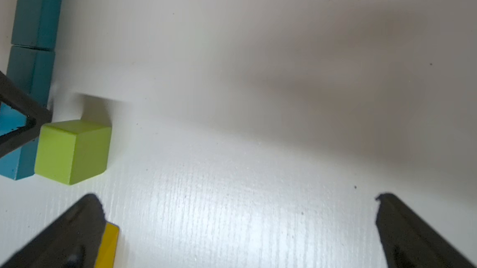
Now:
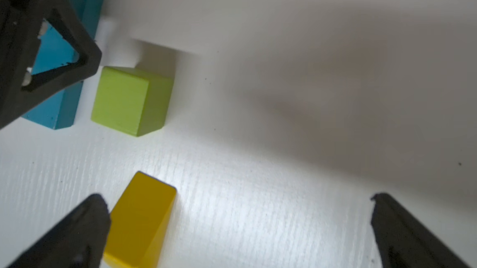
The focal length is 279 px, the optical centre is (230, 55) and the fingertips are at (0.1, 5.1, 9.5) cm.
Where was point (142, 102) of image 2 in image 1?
[72, 155]
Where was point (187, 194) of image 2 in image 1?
[132, 229]
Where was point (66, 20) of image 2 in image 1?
[8, 97]
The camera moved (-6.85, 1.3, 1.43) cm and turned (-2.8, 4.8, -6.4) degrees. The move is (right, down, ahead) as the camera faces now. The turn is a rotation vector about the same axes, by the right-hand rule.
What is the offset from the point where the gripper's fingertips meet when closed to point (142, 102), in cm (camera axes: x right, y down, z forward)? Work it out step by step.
In image 1: (72, 155)
Lens distortion: small
Without the rotation = (72, 155) rotated by (2.8, -4.8, 6.4) degrees = (32, 125)
Disparity in x = 32 - 142 = -110 px
Pixels from centre = 32 - 230 = -198 px
Depth = (focal length × move right - pixels from centre × move ahead) / disparity = (279 × (-6.85) - (-198) × 1.43) / (-110) = (-1911.15 - (-283.14)) / (-110) = -1628.01 / (-110) = 14.8 cm
Right of the camera ≈ -4.7 cm
Down from the camera ≈ 2.3 cm
Offset = (right, down, depth) - fingertips = (-4.7, 2.3, 14.8) - (0.1, 5.1, 9.5) = (-4.8, -2.8, 5.3) cm
Between the fingers? no
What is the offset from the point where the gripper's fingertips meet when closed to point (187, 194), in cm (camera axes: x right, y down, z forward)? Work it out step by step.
In image 1: (132, 229)
Lens distortion: small
Without the rotation = (132, 229) rotated by (2.8, -4.8, 6.4) degrees = (90, 203)
Disparity in x = 90 - 187 = -97 px
Pixels from centre = 90 - 230 = -140 px
Depth = (focal length × move right - pixels from centre × move ahead) / disparity = (279 × (-6.85) - (-140) × 1.43) / (-97) = (-1911.15 - (-200.2)) / (-97) = -1710.95 / (-97) = 17.6 cm
Right of the camera ≈ -2.7 cm
Down from the camera ≈ 8.2 cm
Offset = (right, down, depth) - fingertips = (-2.7, 8.2, 17.6) - (0.1, 5.1, 9.5) = (-2.8, 3.1, 8.1) cm
Between the fingers? no
